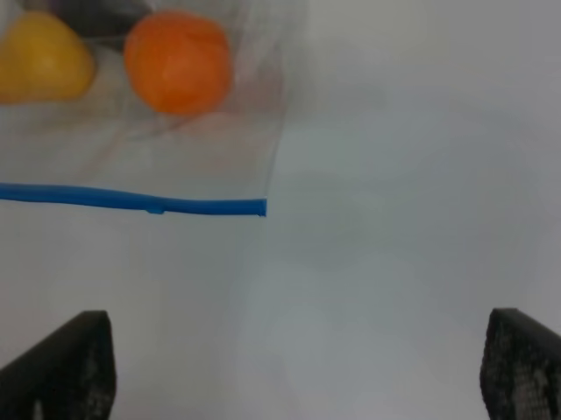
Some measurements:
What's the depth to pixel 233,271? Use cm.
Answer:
38.1
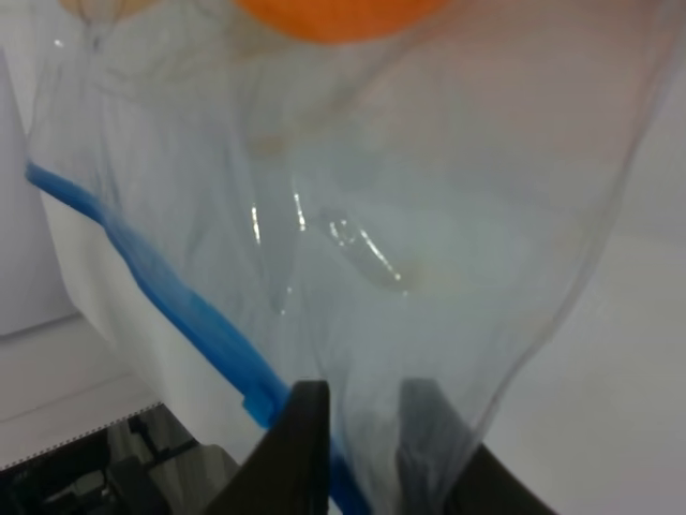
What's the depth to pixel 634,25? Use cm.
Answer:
13.1
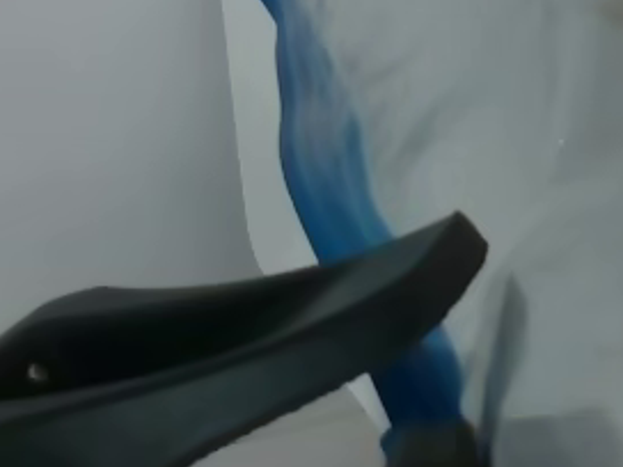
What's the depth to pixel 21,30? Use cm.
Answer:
76.9
